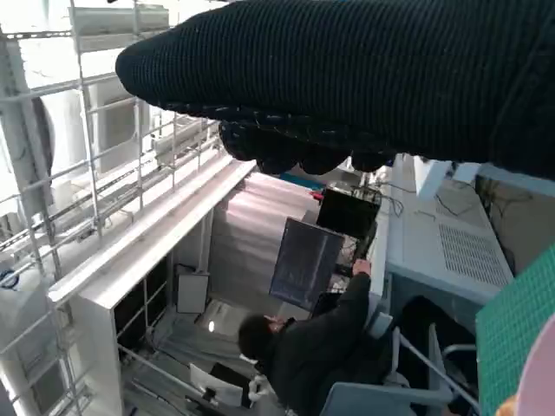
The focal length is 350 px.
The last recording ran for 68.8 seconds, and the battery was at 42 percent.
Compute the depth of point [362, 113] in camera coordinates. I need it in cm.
The distance from the camera to point [362, 113] is 6 centimetres.
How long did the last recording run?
The last recording ran for 68.8 seconds.
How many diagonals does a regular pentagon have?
A regular pentagon has five diagonals.
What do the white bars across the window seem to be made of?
Metal
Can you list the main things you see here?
There is a person in dark clothes, dark monitors, a chair, a desk, a window with white bars, and a dark ribbed shape at the top.
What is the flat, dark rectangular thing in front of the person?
A computer monitor
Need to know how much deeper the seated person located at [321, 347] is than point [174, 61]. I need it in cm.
The seated person located at [321, 347] sits deeper in the scene than point [174, 61], by 109 centimetres.
